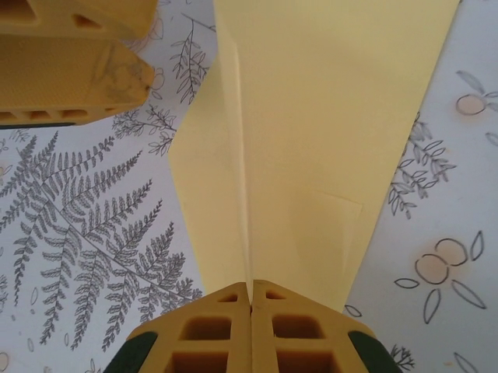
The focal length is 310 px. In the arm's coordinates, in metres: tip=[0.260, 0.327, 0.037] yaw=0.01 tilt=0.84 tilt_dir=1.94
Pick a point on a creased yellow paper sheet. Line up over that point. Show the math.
Creased yellow paper sheet: pixel (285, 151)
Spot straight below the gripper: (273, 295)
Gap right in the image ≈ 0.008 m
Gap up in the image ≈ 0.056 m
Image right, in the arm's axes = (cos(yaw), sin(yaw)) = (cos(0.01), sin(0.01)) = (1.000, 0.010)
Image up, in the arm's axes = (-sin(yaw), cos(yaw)) = (-0.010, 1.000)
Move = gap right * image right + gap up * image up = 0.008 * (1.000, 0.010) + 0.056 * (-0.010, 1.000) = (0.007, 0.056) m
Goal = tip + move = (0.260, 0.327) + (0.007, 0.056) = (0.267, 0.383) m
Length of the move = sqrt(0.007^2 + 0.056^2) = 0.056 m
Lined up before the move (within 0.02 m)? 0.056 >= 0.02, so no
